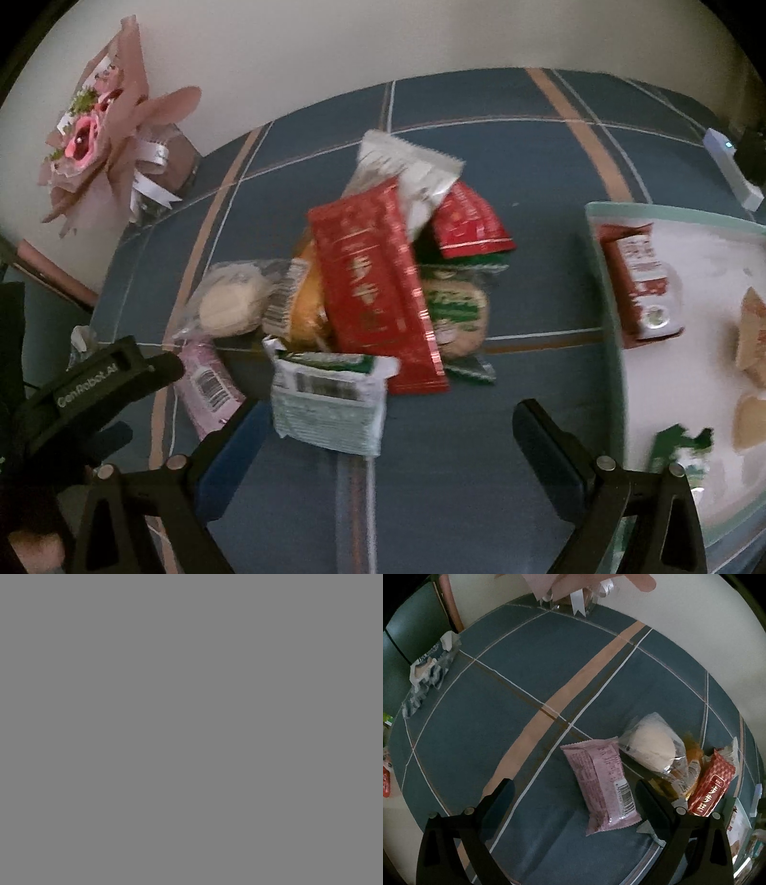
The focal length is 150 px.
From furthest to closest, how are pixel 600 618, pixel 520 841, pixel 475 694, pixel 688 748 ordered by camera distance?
pixel 600 618
pixel 475 694
pixel 688 748
pixel 520 841

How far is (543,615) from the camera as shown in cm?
25.8

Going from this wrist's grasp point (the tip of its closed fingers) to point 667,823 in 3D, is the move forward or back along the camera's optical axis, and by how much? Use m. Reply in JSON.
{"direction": "back", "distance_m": 0.073}

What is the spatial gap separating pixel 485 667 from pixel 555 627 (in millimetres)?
162

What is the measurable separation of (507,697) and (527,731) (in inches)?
2.48

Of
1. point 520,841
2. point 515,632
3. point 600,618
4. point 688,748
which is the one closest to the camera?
point 520,841

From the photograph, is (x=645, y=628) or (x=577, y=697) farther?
(x=645, y=628)

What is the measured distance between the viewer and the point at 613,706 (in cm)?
19.1

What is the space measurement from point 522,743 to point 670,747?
170 mm

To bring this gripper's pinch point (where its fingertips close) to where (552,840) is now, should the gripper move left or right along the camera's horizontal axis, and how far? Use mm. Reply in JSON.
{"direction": "left", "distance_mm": 23}

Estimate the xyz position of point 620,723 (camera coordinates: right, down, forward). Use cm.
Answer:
(6.2, -1.9, 18.4)

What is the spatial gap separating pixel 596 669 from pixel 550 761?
15.5cm

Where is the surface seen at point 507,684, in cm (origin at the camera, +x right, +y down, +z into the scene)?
(-9.7, -8.1, 19.3)

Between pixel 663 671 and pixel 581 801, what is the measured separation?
0.881 ft

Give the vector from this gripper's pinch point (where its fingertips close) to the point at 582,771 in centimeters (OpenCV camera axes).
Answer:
(1.0, -0.3, 0.5)

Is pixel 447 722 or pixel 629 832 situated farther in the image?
pixel 447 722

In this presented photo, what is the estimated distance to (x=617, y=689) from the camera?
20.0 cm

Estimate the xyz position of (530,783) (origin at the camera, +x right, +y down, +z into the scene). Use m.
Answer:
(-0.048, 0.051, 0.157)

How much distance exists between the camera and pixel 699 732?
0.624 ft

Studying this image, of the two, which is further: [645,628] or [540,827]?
[645,628]

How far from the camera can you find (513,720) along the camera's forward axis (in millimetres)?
177

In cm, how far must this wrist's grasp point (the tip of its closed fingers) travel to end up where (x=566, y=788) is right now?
3.5

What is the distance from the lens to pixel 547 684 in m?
0.195

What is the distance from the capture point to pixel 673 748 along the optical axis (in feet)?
0.433

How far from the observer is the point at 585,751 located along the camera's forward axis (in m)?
0.137

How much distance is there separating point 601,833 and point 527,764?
0.393 ft

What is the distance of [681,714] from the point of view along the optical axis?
197 millimetres
